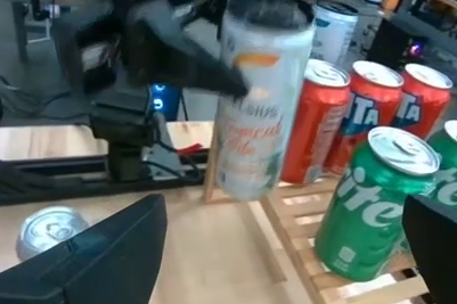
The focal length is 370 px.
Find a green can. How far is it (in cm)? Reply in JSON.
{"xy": [392, 166], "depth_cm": 25.1}
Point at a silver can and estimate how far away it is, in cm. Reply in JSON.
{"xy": [55, 222], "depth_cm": 35.3}
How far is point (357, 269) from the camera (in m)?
0.302
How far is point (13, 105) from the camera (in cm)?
168.0
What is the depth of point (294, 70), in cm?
22.4
